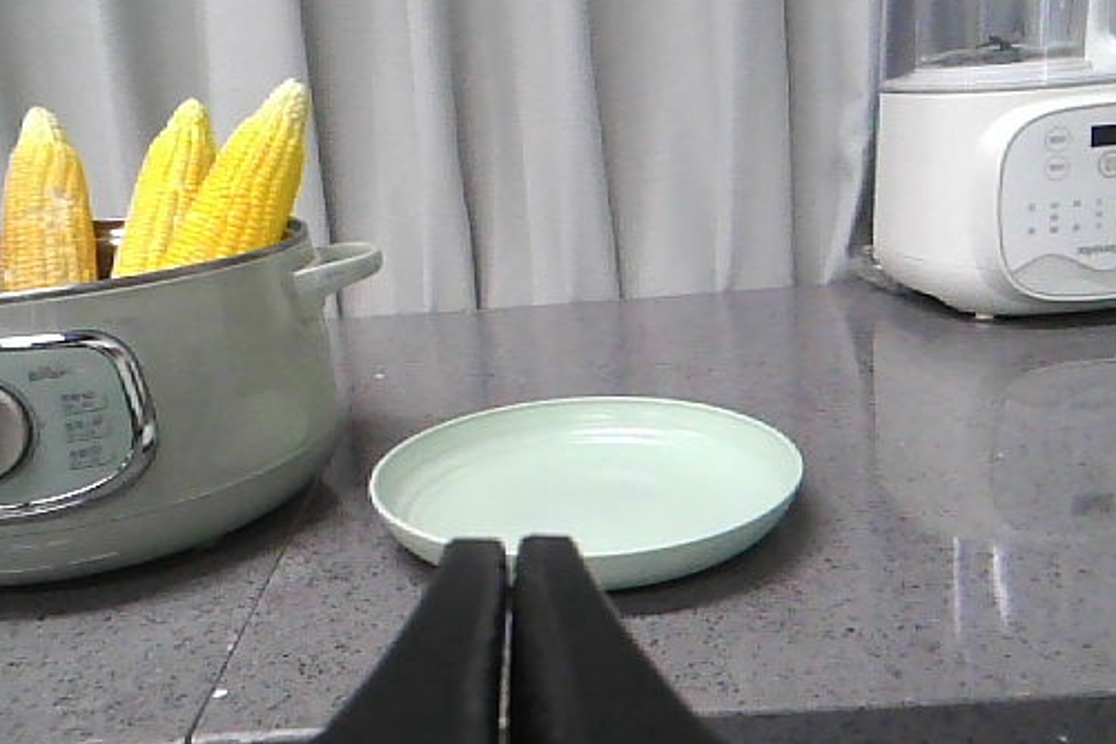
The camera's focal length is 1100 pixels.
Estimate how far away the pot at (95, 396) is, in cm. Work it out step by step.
Real size ≈ 12.2 cm
Endpoints: (85, 286), (111, 567)
Apparent size = √((111 - 85)² + (567 - 286)²) = 282 px
Depth = focal length × real size / apparent size = 1100 × 12.2 / 282 = 47.6 cm
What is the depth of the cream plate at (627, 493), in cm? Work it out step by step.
Real size ≈ 19.0 cm
Endpoints: (370, 493), (794, 493)
Apparent size = 794 - 370 = 424 px
Depth = focal length × real size / apparent size = 1100 × 19.0 / 424 = 49.3 cm
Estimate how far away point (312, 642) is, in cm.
43.3
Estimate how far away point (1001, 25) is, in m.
0.844
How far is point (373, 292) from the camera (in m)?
1.004
